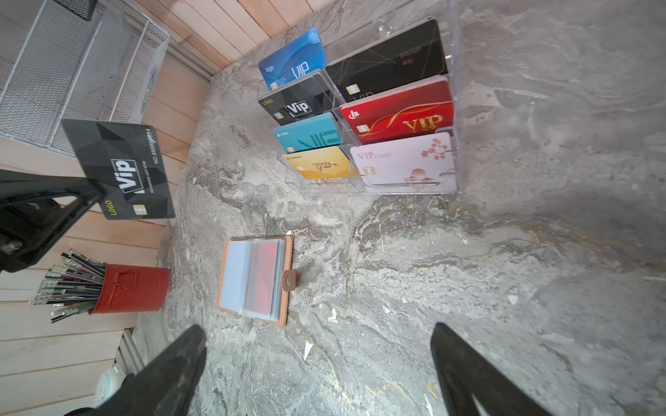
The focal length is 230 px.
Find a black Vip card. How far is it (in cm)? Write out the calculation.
Position in the image: (122, 169)
Edges: (107, 122), (131, 220)
Apparent size = sqrt((131 - 107)^2 + (220 - 122)^2) = 101 px
Real size ≈ 8.2 cm
Depth = focal length * real size / apparent size = 230 * 8.2 / 101 = 18.7 cm
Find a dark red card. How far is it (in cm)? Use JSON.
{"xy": [261, 274], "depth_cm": 31.8}
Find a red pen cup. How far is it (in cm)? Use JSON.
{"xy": [133, 288], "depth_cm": 48.3}
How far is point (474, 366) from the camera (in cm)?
7.2
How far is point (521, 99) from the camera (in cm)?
18.9
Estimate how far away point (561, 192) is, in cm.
16.1
